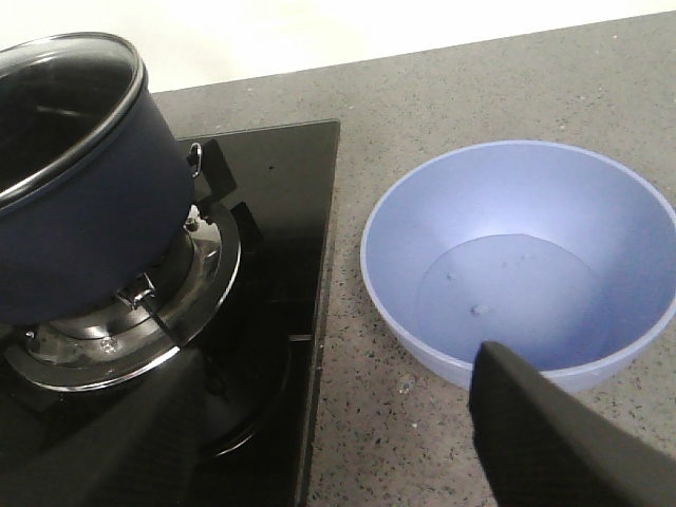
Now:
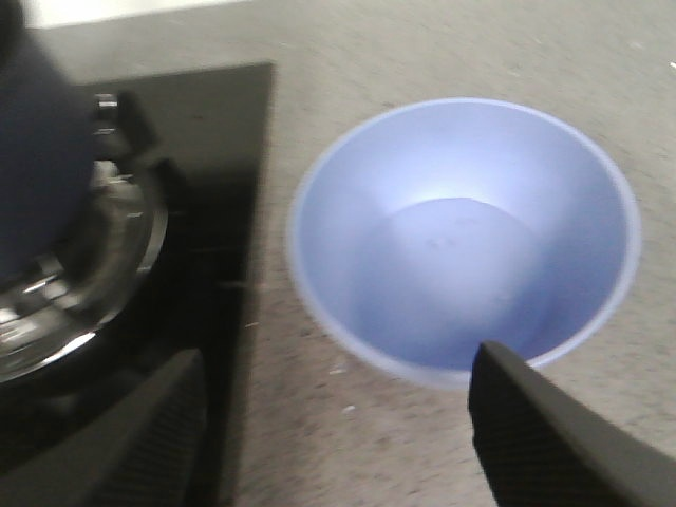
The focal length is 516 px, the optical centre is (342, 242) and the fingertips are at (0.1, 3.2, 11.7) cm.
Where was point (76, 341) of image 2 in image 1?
[163, 356]
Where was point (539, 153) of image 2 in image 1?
[589, 189]
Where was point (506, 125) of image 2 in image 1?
[555, 164]
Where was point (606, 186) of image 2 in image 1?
[658, 218]
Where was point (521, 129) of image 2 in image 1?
[570, 167]
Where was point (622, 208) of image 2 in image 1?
[673, 235]
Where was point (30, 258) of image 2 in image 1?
[133, 274]
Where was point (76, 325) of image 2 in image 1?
[164, 341]
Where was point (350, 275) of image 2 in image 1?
[414, 300]
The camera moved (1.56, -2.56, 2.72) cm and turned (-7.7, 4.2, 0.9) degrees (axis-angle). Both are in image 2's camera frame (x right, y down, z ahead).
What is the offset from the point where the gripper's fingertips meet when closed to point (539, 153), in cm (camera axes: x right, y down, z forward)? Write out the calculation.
Same point in image 1: (589, 189)
Lens distortion: small
Corrected for the turn = (589, 189) rotated by (7.7, -4.2, -0.9) degrees = (548, 117)
Parallax in y = 117 - 153 = -36 px
Pixels from centre = 117 - 242 = -125 px
Depth = (focal length × move down - pixels from centre × move ahead) / parallax = (516 × (-2.56) - (-125) × 2.72) / (-36) = (-1320.96 - (-340)) / (-36) = -980.96 / (-36) = 27.2 cm
Right of the camera = (x - centre x) × depth / focal length = (539 - 342) × 27.2 / 516 = 10.4 cm
Down from the camera = (y - centre y) × depth / focal length = (153 - 242) × 27.2 / 516 = -4.7 cm
Offset = (right, down, depth) - fingertips = (10.4, -4.7, 27.2) - (0.1, 3.2, 11.7) = (10.3, -7.9, 15.5) cm
Between the fingers? no
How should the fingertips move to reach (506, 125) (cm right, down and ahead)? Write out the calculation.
Same point in image 1: (555, 164)
Lens distortion: small
Corrected for the turn = (555, 164) rotated by (7.7, -4.2, -0.9) degrees = (516, 91)
Parallax in y = 91 - 125 = -34 px
Pixels from centre = 91 - 242 = -151 px
Depth = (focal length × move down - pixels from centre × move ahead) / parallax = (516 × (-2.56) - (-151) × 2.72) / (-34) = (-1320.96 - (-410.72)) / (-34) = -910.24 / (-34) = 26.8 cm
Right of the camera = (x - centre x) × depth / focal length = (506 - 342) × 26.8 / 516 = 8.5 cm
Down from the camera = (y - centre y) × depth / focal length = (125 - 242) × 26.8 / 516 = -6.1 cm
Offset = (right, down, depth) - fingertips = (8.5, -6.1, 26.8) - (0.1, 3.2, 11.7) = (8.4, -9.3, 15.1) cm
Between the fingers? no
